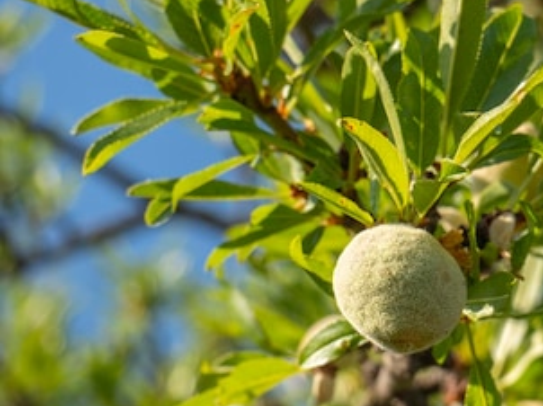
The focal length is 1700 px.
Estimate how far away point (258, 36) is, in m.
0.29
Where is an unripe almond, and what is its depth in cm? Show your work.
Location: (400, 288)
Edges: (347, 245), (450, 331)
Apparent span = √((450 - 347)² + (331 - 245)²) = 134 px
Physical span ≈ 2.0 cm
Distance from the camera = focal length × physical span / apparent span = 1700 × 2.0 / 134 = 25.4 cm
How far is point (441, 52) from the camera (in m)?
0.28
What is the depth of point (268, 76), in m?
0.30
